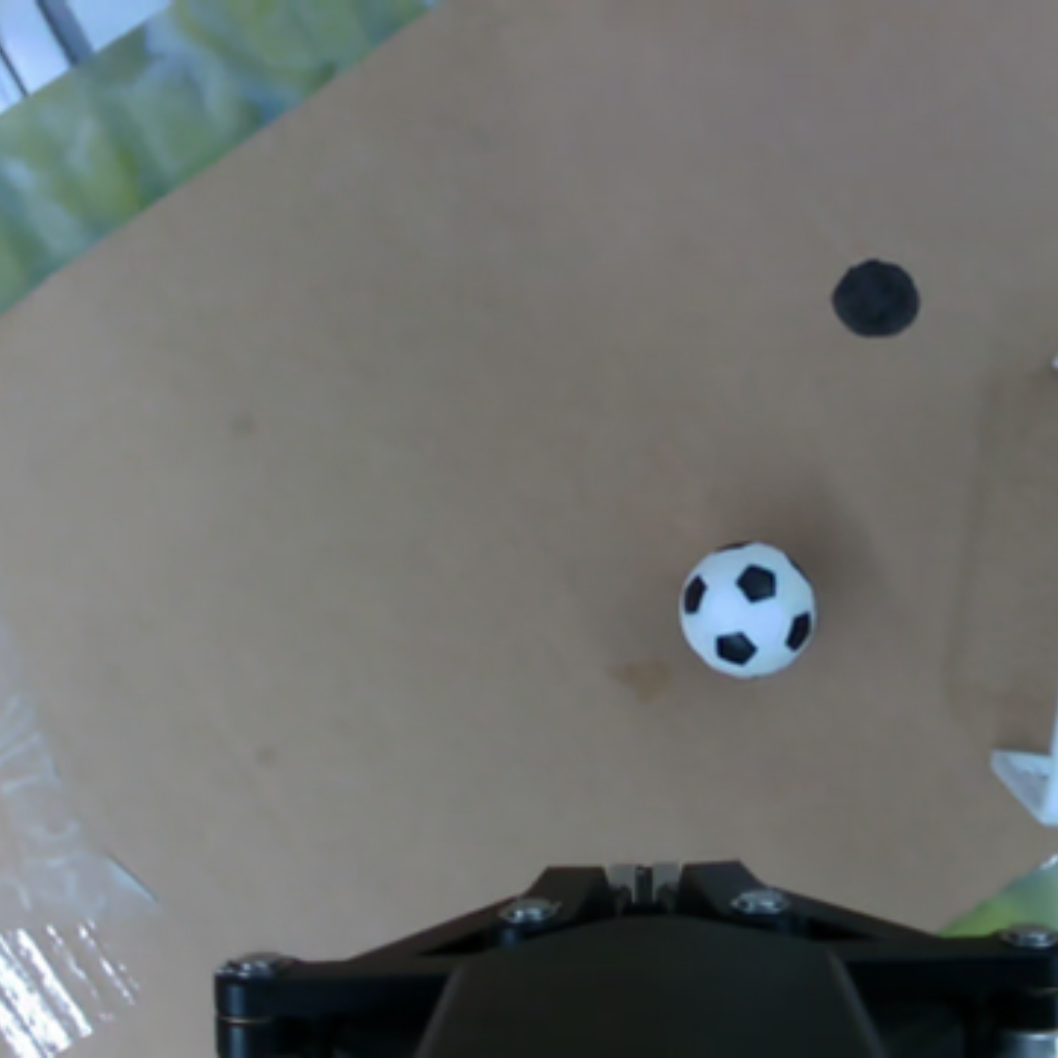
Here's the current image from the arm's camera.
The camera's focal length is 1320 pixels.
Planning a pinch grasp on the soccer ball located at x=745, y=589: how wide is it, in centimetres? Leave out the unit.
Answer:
3.3
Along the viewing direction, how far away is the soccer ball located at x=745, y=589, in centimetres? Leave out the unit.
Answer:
33.7
